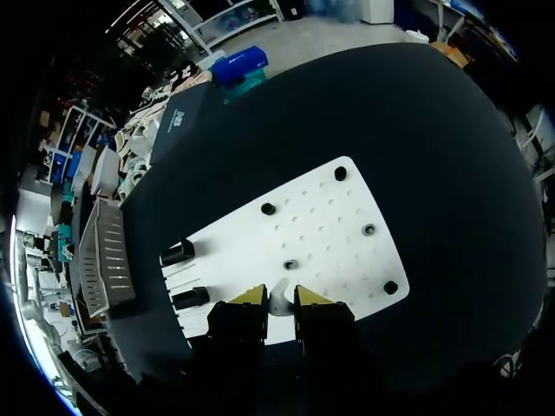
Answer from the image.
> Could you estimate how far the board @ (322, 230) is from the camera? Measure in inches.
6.8 in
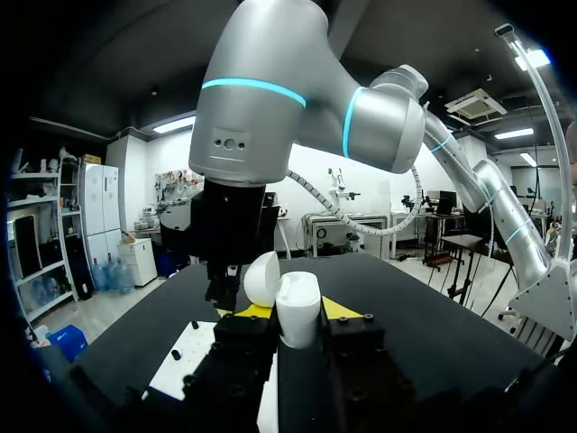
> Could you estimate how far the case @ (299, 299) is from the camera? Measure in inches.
4.3 in
